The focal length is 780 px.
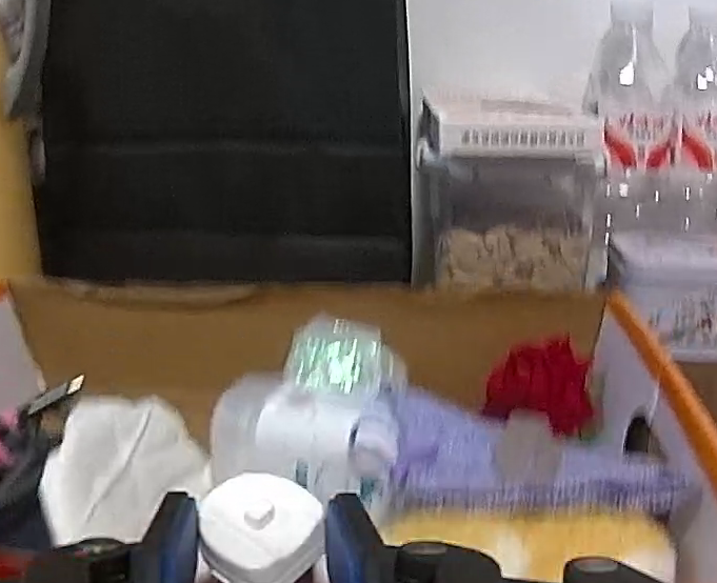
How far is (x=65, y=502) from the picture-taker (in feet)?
0.755

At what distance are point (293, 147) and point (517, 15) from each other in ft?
0.694

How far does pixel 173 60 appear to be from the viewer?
49.9 cm

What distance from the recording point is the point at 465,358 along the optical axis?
39.5cm

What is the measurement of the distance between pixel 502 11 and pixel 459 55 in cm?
4.9

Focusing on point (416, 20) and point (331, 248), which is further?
point (416, 20)

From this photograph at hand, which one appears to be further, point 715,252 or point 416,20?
point 416,20

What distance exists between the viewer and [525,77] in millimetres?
578

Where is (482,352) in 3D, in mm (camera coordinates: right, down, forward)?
(63, 30, 393)

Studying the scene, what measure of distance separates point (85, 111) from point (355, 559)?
48.0 cm

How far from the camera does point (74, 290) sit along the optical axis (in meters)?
0.400

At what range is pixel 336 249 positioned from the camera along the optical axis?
51.5 cm

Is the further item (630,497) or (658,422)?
(658,422)

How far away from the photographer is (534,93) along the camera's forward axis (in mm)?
580

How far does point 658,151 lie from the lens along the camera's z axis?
20.82 inches

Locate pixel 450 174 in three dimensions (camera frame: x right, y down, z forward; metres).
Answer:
(0.056, -0.071, 0.472)

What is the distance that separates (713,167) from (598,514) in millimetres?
392

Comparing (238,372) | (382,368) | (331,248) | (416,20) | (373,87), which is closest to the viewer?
(382,368)

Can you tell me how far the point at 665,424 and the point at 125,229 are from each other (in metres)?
0.390

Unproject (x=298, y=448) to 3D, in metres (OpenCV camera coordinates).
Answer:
(-0.020, 0.053, 0.262)

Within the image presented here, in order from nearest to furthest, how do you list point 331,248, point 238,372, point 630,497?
point 630,497, point 238,372, point 331,248

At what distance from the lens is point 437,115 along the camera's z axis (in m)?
0.447

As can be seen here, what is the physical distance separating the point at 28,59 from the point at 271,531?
36.2 cm
